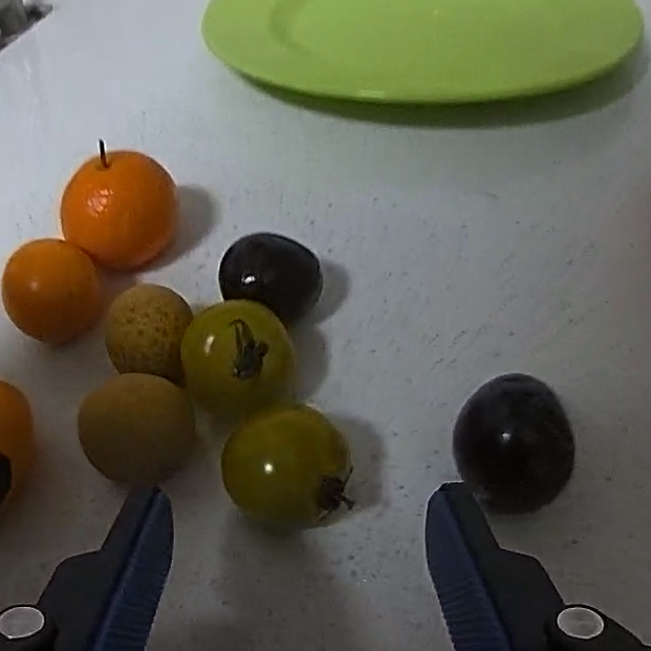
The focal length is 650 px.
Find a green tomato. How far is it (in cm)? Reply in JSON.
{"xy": [286, 462], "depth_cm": 13.2}
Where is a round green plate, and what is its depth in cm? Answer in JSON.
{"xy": [403, 17], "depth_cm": 30.0}
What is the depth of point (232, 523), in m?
0.148
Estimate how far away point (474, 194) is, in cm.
21.1
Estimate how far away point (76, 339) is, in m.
0.193
